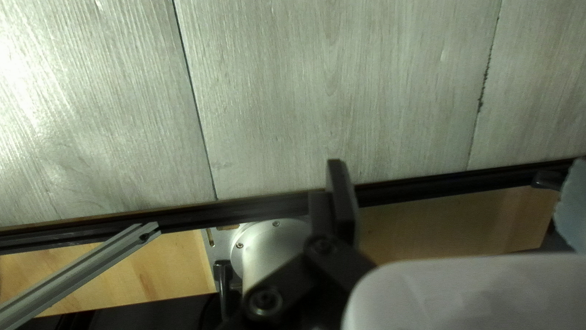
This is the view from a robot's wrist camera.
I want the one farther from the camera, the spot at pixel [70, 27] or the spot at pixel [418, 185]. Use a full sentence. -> Out of the spot at pixel [70, 27] and the spot at pixel [418, 185], the one further from the camera is the spot at pixel [418, 185].
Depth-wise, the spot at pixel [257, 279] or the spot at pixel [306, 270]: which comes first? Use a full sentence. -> Of the two, the spot at pixel [257, 279] and the spot at pixel [306, 270], the one nearest the camera is the spot at pixel [306, 270].
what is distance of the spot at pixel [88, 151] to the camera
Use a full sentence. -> From the lens, the spot at pixel [88, 151] is about 395 millimeters away.
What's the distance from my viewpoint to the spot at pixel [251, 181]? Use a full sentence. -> The range from the camera to the spot at pixel [251, 181] is 435 millimeters.
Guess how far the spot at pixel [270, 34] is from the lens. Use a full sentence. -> From the viewpoint of this photo, the spot at pixel [270, 34] is 353 millimeters away.
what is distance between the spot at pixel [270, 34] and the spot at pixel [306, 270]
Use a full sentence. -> The estimated distance from the spot at pixel [306, 270] to the spot at pixel [270, 34] is 290 millimeters.
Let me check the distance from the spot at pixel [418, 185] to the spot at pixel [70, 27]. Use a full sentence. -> The spot at pixel [70, 27] lies at a distance from the spot at pixel [418, 185] of about 394 millimeters.
